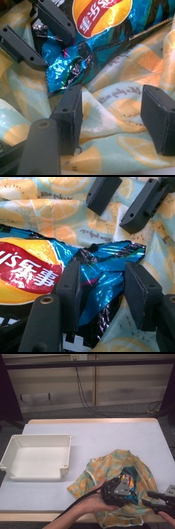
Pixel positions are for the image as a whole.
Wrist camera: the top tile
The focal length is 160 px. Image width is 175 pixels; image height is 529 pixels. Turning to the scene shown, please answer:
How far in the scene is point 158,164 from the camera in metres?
0.07

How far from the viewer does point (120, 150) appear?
77mm

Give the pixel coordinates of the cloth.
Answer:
[115,106]

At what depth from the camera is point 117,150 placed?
0.08m

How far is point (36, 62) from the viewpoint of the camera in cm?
12.1

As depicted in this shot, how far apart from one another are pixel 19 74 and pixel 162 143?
11.6 cm

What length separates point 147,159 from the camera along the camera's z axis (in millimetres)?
73

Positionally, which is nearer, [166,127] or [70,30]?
[166,127]

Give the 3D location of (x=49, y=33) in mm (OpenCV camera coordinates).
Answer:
(-34, -49, 145)

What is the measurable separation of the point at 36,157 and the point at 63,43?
4.35 inches

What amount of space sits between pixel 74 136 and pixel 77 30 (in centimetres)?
10.4

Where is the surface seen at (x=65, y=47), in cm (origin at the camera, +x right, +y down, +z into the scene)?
(-2.0, -3.6, 14.3)

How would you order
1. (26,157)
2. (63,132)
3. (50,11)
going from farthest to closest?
(50,11) > (63,132) > (26,157)

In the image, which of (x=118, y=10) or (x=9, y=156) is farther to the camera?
(x=118, y=10)

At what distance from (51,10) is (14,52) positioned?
45 mm

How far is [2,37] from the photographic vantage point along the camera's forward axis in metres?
0.12

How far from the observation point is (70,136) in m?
0.07

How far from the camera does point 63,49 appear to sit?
143 mm
